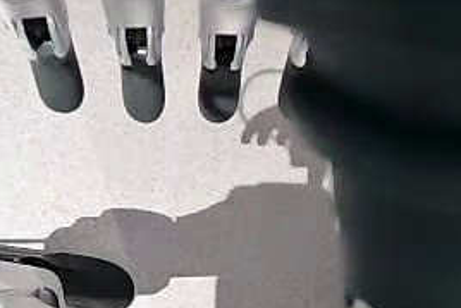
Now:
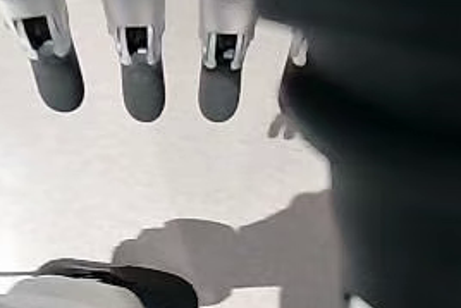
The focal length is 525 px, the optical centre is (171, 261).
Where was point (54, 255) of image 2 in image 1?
out of view
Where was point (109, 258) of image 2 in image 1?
[41, 245]
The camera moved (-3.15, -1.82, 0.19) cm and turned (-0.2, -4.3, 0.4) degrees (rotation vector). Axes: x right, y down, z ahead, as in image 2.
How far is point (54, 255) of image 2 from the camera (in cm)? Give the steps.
Same point in image 1: out of view, so can't triangulate
Depth by eye ~ 64.1 cm
